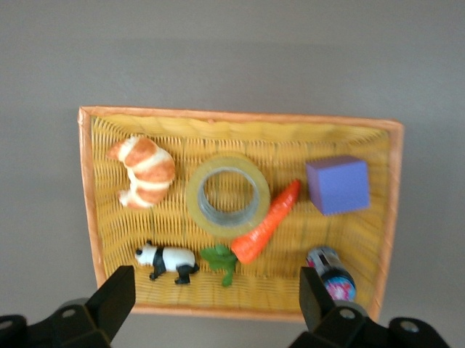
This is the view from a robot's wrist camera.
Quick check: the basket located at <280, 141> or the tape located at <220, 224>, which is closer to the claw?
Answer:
tape
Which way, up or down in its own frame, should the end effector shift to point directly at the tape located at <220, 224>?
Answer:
down
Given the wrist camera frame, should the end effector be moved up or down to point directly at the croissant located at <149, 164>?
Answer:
up
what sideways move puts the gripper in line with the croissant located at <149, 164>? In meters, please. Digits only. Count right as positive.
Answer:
-0.100
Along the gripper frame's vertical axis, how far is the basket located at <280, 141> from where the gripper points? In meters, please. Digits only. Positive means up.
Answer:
0.091
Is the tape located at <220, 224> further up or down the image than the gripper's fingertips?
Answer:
up
